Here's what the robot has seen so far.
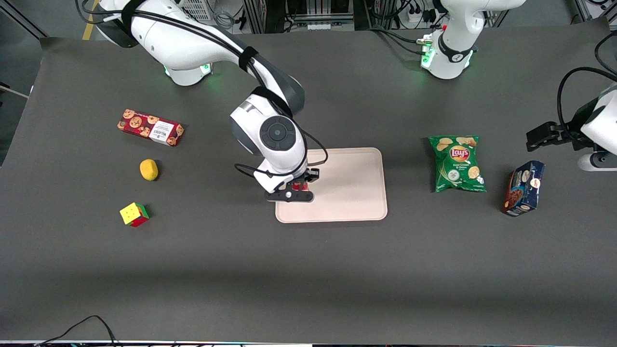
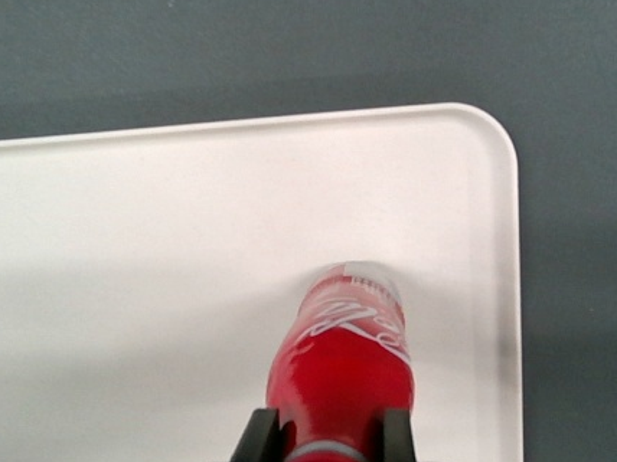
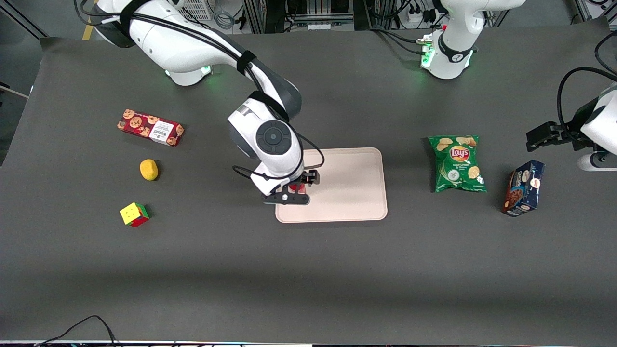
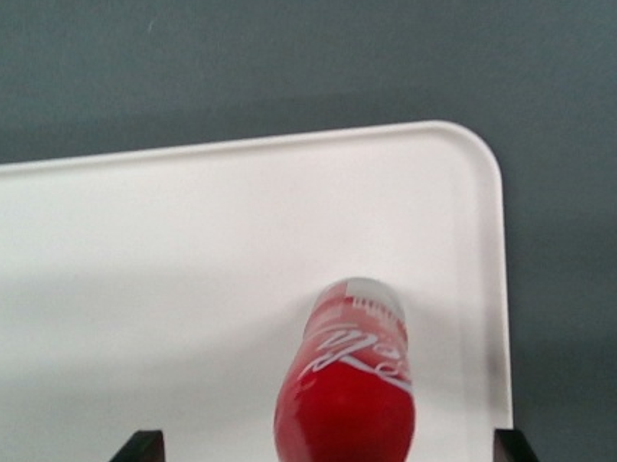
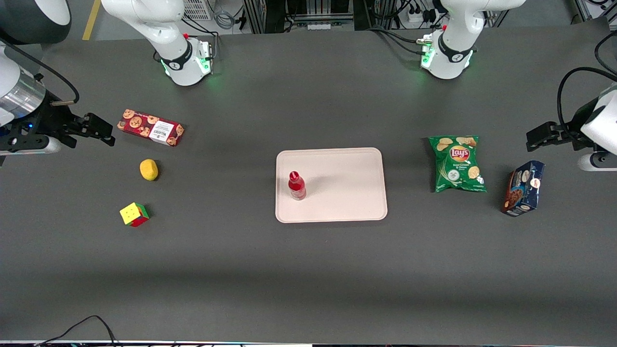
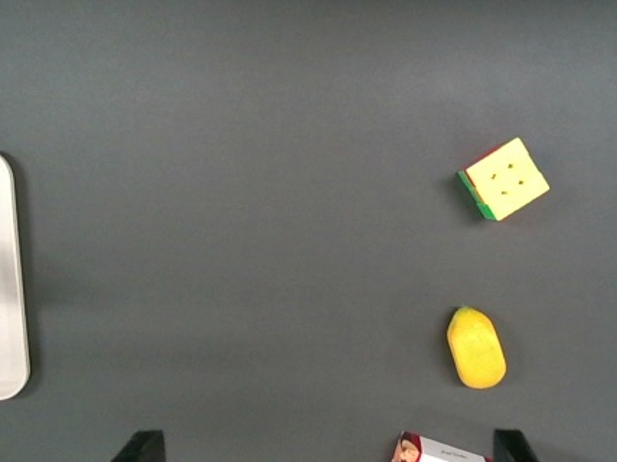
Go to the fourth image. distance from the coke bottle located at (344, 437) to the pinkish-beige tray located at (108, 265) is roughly 20 cm
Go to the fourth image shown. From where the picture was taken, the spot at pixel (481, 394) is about 30 cm away.
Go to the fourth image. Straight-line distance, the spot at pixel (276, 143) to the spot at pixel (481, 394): 18 cm.
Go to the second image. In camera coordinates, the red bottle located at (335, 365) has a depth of 17 cm.
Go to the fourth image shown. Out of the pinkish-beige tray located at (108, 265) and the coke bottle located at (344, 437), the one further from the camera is the pinkish-beige tray.
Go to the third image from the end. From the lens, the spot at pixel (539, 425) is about 31 cm away.
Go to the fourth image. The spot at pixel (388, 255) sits 30 cm from the camera.
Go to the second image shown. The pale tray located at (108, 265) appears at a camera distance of 32 cm.
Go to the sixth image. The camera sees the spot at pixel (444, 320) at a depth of 57 cm.
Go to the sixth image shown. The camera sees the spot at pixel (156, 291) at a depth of 60 cm.
